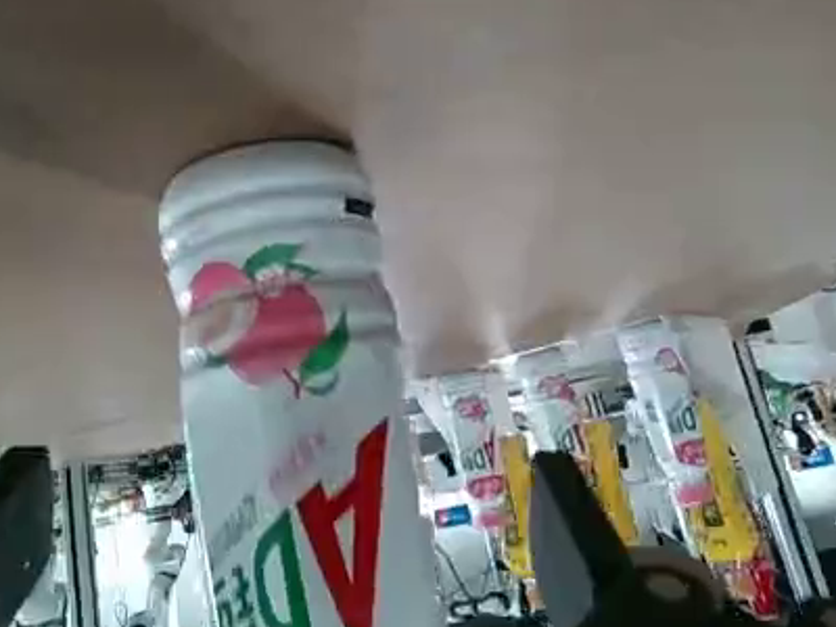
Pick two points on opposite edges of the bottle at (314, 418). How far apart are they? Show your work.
Physical size ~ 5.8 cm
Edge pixels: (183, 436), (401, 407)
Apparent size = sqrt((401 - 183)**2 + (436 - 407)**2) = 220 px
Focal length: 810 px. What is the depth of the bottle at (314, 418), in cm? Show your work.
Distance from the camera = focal length * physical size / apparent size = 810 * 5.8 / 220 = 21.4 cm
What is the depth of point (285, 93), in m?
0.20
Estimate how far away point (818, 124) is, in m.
0.30
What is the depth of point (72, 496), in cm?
157.5
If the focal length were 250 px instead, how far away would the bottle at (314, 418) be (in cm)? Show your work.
Distance from the camera = focal length * physical size / apparent size = 250 * 5.8 / 220 = 6.6 cm
